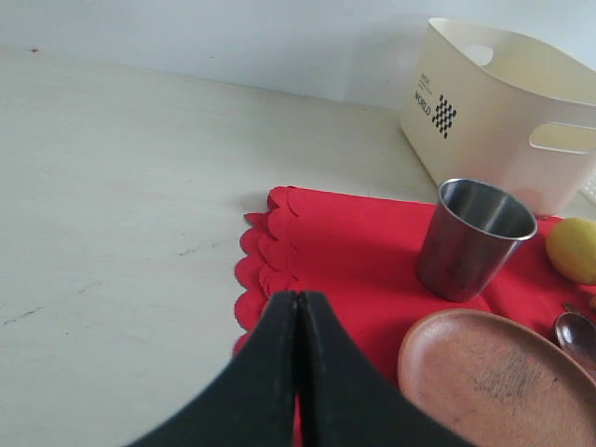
Is the cup's width under 4.2 inches? Return a boolean. -> True
Along its longest axis, how long is the cup? I need it in inches. Answer in a sentence. -> I make the cup about 3.8 inches.
How far is the cup seen at x=464, y=247 from the wooden plate seen at x=495, y=382? I need it in inches. Answer in a sentence. -> It's about 3.6 inches.
Depth reading at the wooden plate? I need it in inches. Tell me briefly. -> 12.1 inches, roughly.
